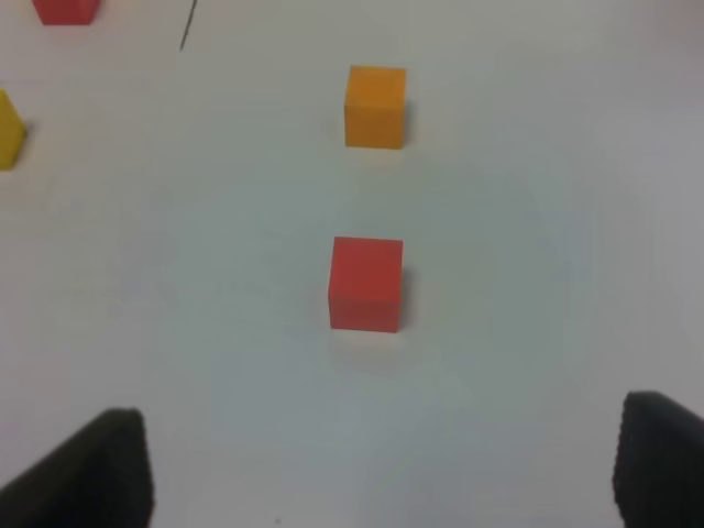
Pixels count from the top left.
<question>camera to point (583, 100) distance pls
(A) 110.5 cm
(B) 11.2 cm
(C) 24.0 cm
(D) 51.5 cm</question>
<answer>D</answer>
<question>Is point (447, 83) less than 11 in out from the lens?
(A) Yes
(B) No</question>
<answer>B</answer>
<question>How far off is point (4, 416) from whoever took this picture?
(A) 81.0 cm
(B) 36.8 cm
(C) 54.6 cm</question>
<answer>B</answer>
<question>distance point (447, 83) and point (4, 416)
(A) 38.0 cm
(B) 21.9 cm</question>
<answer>A</answer>
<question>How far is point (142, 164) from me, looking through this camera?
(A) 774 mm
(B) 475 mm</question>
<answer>B</answer>
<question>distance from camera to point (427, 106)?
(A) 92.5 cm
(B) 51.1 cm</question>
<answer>B</answer>
